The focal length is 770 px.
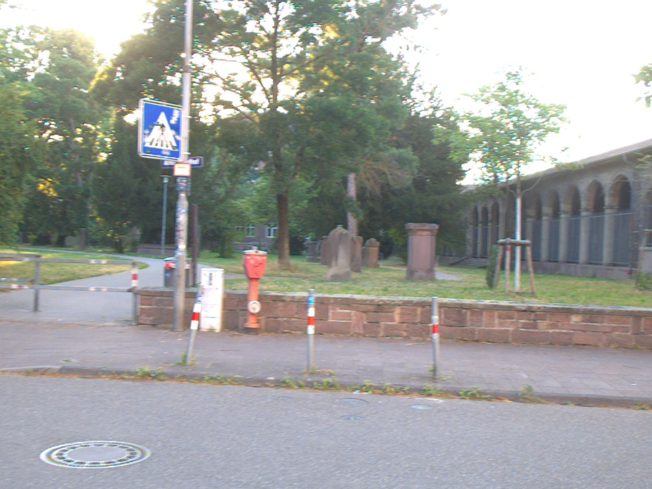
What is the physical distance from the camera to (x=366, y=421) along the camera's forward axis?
721 centimetres

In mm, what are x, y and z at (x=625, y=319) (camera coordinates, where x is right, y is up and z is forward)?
(4582, -1091, 12050)

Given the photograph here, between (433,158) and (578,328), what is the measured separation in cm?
3855

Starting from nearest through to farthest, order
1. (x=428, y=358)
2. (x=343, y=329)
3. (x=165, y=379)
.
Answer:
(x=165, y=379) < (x=428, y=358) < (x=343, y=329)

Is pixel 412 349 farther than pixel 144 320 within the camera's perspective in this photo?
No

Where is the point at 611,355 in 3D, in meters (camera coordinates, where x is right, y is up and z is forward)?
(4.17, -1.54, 11.51)

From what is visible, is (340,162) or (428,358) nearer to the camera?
(428,358)

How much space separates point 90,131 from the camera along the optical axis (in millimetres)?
76255

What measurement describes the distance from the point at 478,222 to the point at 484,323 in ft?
171

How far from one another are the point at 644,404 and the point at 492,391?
1638mm

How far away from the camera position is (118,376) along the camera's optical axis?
8902 mm

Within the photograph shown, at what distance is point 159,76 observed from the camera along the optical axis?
27.4 meters

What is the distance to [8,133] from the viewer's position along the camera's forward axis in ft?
83.8

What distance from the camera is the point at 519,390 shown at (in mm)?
8887

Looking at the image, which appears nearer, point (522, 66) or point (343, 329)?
point (343, 329)

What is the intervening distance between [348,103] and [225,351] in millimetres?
18081

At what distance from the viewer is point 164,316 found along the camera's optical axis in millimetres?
12282

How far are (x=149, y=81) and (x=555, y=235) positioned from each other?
2829 cm

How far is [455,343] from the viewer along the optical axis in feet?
39.8

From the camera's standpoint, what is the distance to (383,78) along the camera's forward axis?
30.0m

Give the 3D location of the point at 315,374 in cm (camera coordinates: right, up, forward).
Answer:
(-12, -149, 927)

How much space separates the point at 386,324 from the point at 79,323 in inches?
201

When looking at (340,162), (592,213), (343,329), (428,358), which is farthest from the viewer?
(592,213)
